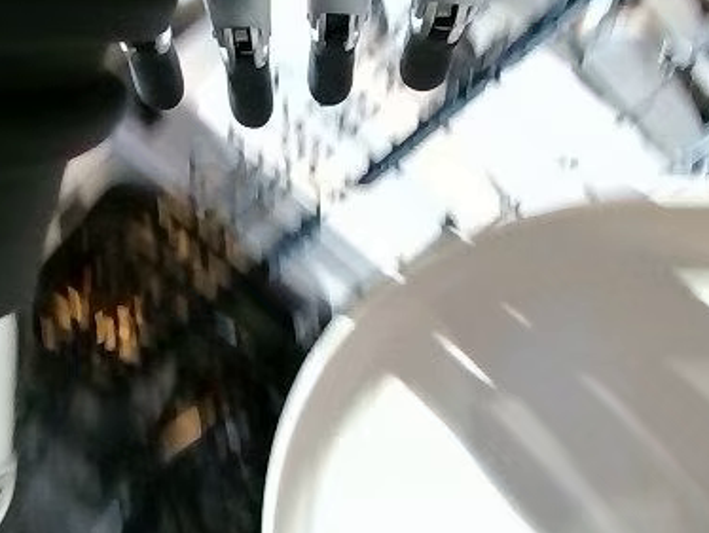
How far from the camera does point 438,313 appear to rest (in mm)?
210

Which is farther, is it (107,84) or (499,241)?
(499,241)

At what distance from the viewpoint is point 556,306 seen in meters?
0.21

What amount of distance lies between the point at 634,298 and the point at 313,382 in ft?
0.34

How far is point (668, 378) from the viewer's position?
0.661 feet

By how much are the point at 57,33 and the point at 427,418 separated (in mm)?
182

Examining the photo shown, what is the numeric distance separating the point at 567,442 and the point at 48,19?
19.8 cm

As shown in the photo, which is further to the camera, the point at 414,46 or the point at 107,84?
the point at 414,46

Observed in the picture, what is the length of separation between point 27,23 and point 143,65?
0.12 metres

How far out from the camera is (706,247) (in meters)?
0.19

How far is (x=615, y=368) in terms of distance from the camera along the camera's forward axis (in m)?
0.21

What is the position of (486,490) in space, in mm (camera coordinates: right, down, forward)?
(42, 73, 209)

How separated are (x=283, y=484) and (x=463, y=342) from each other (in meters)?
0.08

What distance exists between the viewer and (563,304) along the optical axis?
0.678 ft

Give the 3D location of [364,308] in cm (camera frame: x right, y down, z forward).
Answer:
(0.3, 1.4, 20.8)

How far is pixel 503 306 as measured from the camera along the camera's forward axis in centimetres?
20.8

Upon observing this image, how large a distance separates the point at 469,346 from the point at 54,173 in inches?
6.47

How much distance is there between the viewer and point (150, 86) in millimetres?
180

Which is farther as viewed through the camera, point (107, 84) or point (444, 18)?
point (444, 18)

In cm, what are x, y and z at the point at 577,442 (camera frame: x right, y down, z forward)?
(6.9, 5.6, 20.7)

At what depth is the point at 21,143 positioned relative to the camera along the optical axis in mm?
62
